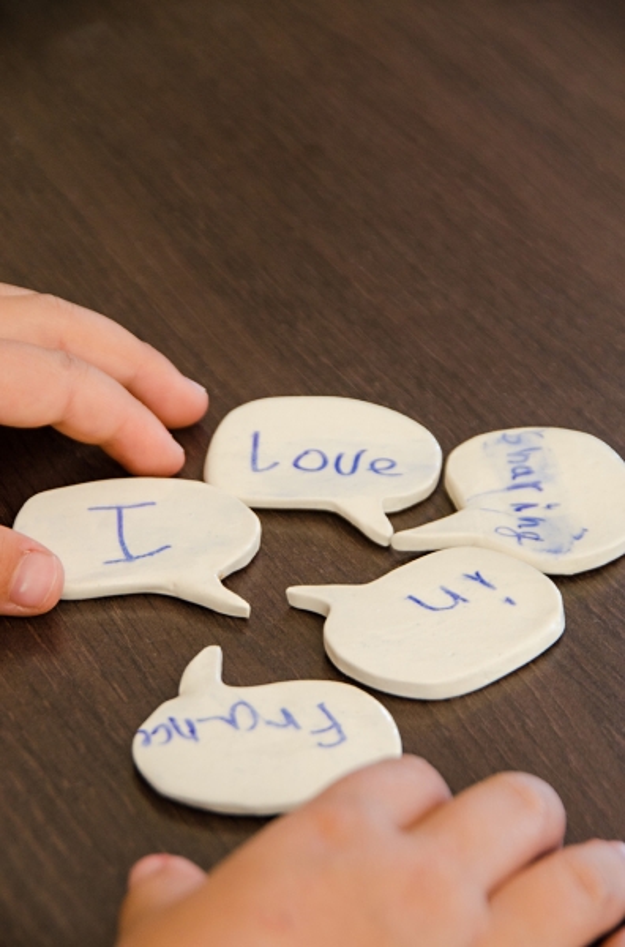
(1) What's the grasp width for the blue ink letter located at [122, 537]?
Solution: 1.1 cm.
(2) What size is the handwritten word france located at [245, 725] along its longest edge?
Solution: 3.6 cm.
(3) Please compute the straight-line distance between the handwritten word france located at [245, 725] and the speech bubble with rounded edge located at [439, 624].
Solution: 4.4 cm.
